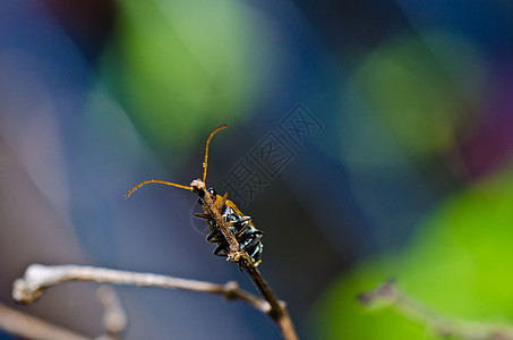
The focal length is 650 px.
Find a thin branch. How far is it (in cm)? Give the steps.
Position in the image: (110, 275)
Endpoints: (17, 280), (268, 305)
Apparent span = √((268 - 17)² + (305 - 280)²) = 252 px
Real span ≈ 2.3 cm
Depth = focal length × real span / apparent span = 650 × 2.3 / 252 = 5.9 cm
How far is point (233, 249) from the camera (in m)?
0.06
